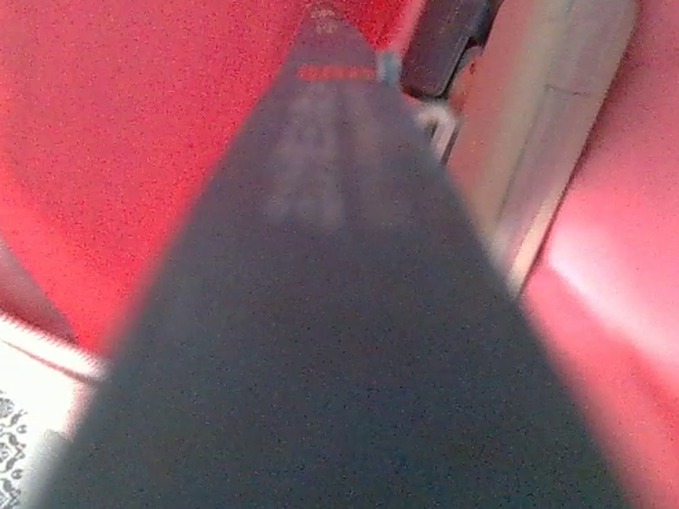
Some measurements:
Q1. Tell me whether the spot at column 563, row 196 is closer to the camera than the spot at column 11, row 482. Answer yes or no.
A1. yes

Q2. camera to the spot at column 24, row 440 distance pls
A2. That's 29.6in.

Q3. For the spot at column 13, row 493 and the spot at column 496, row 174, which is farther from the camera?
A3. Probably the spot at column 13, row 493.

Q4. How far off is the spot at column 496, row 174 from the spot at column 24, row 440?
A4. About 29.3in apart.

